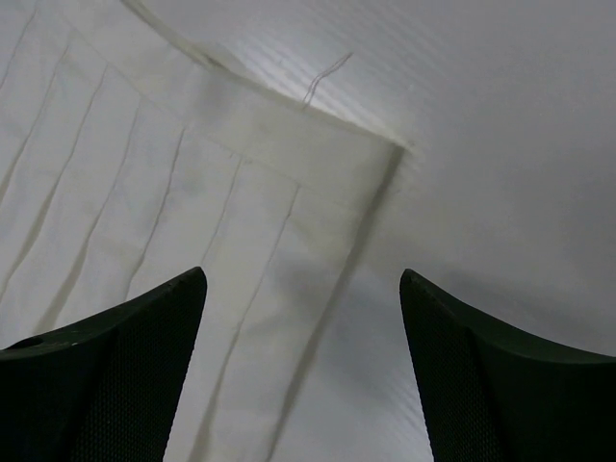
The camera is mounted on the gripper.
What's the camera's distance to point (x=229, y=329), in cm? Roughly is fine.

It's 22 cm away.

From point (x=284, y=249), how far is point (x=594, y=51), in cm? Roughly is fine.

My estimate is 16 cm.

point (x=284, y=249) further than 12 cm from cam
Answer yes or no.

Yes

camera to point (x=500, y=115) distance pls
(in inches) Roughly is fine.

Depth: 6 in.

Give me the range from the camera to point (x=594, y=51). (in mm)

Approximately 143 mm.

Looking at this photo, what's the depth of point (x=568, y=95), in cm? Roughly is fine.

15 cm or so.

